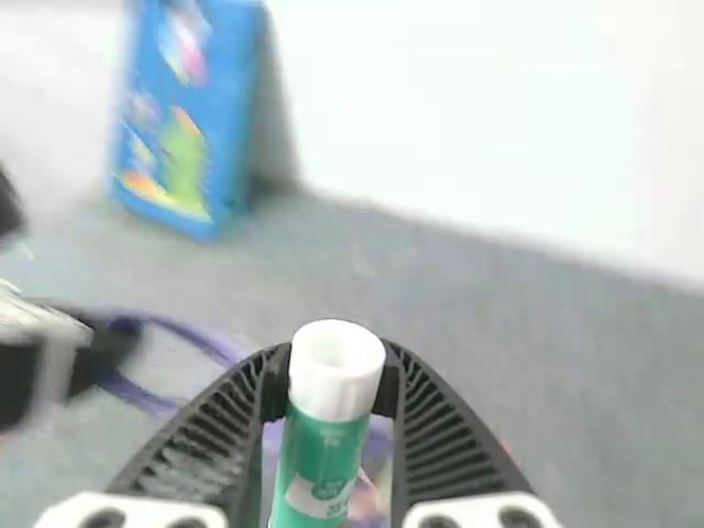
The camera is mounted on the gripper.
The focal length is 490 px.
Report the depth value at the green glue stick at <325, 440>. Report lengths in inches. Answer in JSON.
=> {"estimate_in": 4.6}
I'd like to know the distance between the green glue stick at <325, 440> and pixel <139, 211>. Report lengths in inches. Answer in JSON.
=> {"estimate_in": 23.9}
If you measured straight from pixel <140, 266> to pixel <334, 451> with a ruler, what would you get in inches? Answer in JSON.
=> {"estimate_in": 20.7}
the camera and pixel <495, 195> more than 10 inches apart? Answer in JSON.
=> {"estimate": true}
